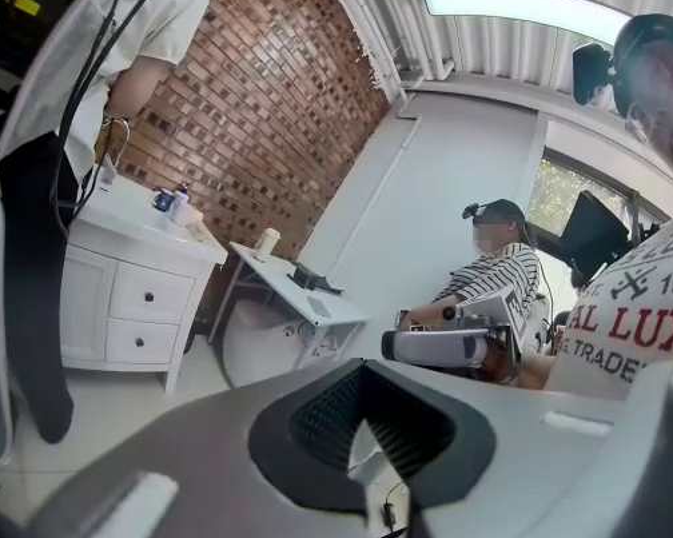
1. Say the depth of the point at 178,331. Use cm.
76.5
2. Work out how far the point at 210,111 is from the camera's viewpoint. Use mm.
818
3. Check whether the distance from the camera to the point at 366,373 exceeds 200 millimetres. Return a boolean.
False
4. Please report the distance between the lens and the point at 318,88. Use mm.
1133
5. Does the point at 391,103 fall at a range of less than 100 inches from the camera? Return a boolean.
True
